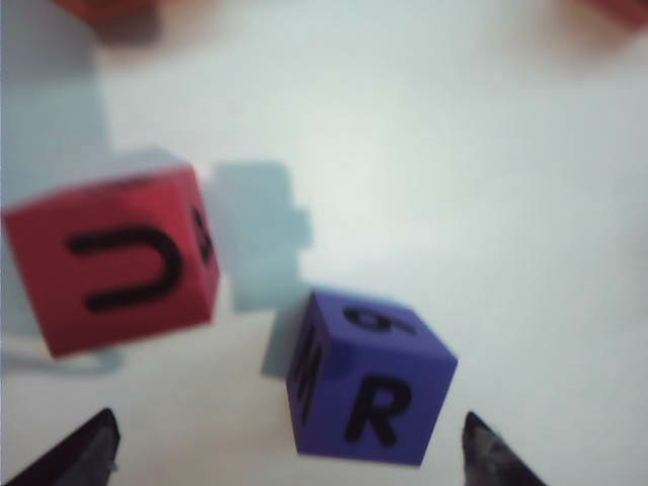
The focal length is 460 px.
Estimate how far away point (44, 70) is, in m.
0.17
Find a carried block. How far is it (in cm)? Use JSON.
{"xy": [115, 257], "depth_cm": 14.2}
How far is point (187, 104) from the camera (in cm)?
18.4
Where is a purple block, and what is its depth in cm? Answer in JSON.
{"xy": [370, 375], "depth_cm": 16.4}
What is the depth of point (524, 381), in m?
0.25
